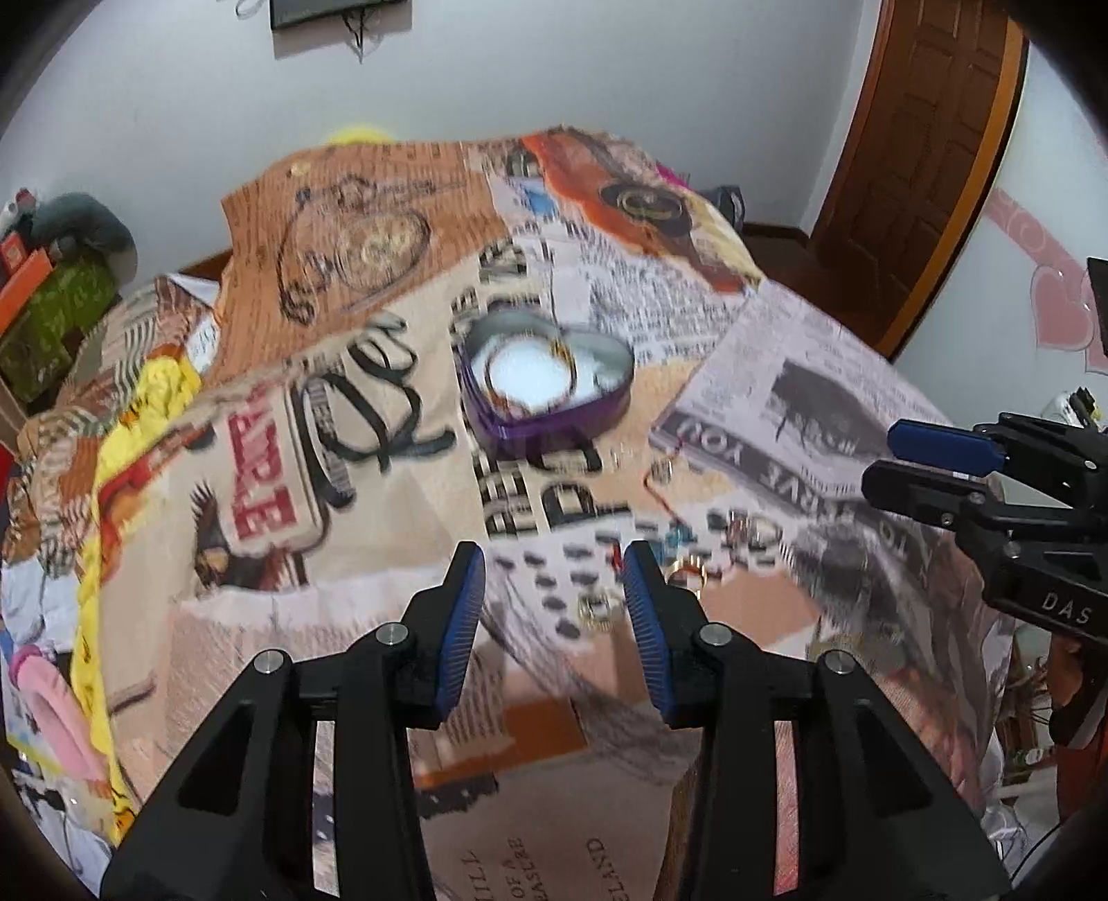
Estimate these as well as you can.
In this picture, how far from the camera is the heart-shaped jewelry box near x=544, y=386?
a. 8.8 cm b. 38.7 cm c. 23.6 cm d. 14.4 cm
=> c
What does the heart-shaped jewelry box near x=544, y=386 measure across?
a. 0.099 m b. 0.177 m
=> a
